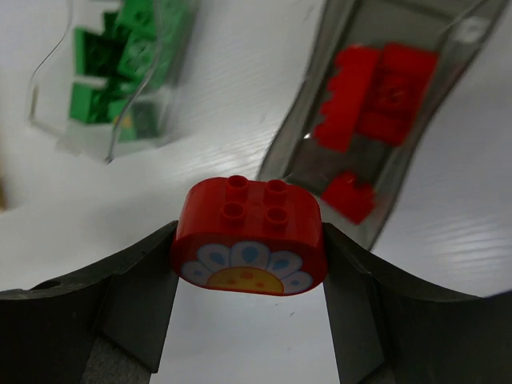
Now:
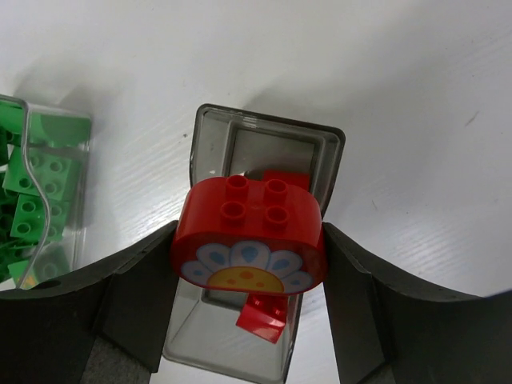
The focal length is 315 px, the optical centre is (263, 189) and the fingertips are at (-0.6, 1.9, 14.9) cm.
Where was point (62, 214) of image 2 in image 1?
[166, 61]
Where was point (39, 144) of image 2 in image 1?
out of view
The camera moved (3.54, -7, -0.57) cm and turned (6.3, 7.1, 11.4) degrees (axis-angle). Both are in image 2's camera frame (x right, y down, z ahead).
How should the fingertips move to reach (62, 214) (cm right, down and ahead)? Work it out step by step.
Match in image 1: (166, 61)
Lens distortion: small
With the camera's turn undone = (166, 61) rotated by (-6.3, -7.1, -11.4) degrees = (105, 120)
Shift in y = 120 − 214 = -94 px
Pixels from centre = 120 − 189 = -69 px
Depth = (focal length × move down − pixels from centre × move ahead) / shift = (315 × (-7) − (-69) × (-0.57)) / (-94) = (-2205 − 39.33) / (-94) = -2244.33 / (-94) = 23.9 cm
Right of the camera = (x − centre x) × depth / focal length = (62 − 263) × 23.9 / 315 = -15.3 cm
Down from the camera = (y − centre y) × depth / focal length = (214 − 189) × 23.9 / 315 = 1.9 cm
Offset = (right, down, depth) − fingertips = (-15.3, 1.9, 23.9) − (-0.6, 1.9, 14.9) = (-14.7, 0.0, 9.0) cm
Between the fingers? no
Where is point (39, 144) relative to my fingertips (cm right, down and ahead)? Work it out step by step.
Match in image 1: out of view, so can't triangulate
Estimated depth ≈ 19.6 cm
Right of the camera ≈ -14.1 cm
Down from the camera ≈ -2.9 cm
Offset = (right, down, depth) − fingertips = (-14.1, -2.9, 19.6) − (-0.6, 1.9, 14.9) = (-13.5, -4.8, 4.7) cm
Between the fingers? no
